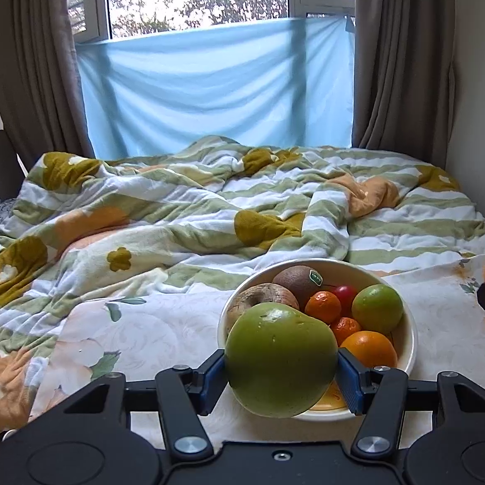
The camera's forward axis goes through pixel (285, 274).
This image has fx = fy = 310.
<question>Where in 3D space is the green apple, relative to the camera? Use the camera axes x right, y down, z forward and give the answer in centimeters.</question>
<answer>[-0.1, 2.8, 11.2]</answer>
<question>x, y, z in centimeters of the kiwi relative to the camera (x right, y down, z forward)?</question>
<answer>[1.6, -0.5, 32.2]</answer>
